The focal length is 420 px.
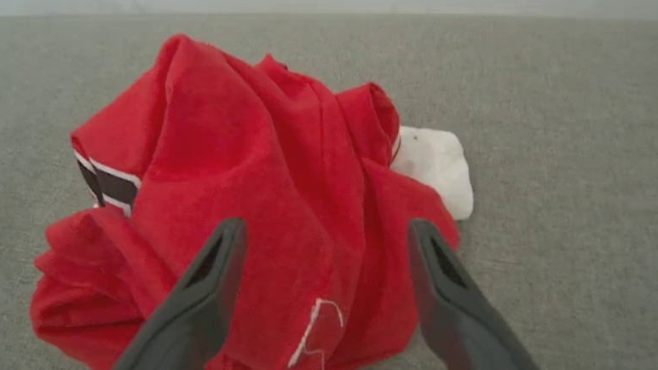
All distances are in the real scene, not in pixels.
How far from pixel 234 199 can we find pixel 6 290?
173mm

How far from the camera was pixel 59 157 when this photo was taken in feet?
0.910

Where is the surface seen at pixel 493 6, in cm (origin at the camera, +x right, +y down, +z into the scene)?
(19.1, -20.7, 48.2)

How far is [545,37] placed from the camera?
1.080ft

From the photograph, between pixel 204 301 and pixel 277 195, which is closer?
pixel 204 301

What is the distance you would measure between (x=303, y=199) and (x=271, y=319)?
0.040 metres

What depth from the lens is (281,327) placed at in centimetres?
13.7

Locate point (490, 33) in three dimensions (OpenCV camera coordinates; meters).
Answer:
(0.132, -0.124, 0.342)

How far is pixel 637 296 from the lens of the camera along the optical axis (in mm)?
186

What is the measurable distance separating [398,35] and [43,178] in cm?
28.2

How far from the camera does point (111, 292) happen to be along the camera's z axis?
0.152m

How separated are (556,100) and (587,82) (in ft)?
0.115

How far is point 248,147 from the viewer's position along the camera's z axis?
14.4 centimetres

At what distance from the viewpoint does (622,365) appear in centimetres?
17.0

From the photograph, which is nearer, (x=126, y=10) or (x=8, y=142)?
(x=8, y=142)

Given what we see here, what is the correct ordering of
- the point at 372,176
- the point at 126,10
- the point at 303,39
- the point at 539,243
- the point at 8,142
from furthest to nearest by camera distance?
the point at 126,10
the point at 303,39
the point at 8,142
the point at 539,243
the point at 372,176

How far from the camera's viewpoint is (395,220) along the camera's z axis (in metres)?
0.166

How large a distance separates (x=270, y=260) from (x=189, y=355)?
6.3cm

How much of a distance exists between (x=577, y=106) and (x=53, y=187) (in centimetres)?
33.7

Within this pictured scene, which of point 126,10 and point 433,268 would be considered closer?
point 433,268

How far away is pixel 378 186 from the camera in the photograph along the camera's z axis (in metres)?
0.168

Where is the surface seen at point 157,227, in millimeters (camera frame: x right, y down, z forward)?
(-54, 13, 133)

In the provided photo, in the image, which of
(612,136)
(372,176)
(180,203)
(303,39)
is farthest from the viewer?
(303,39)
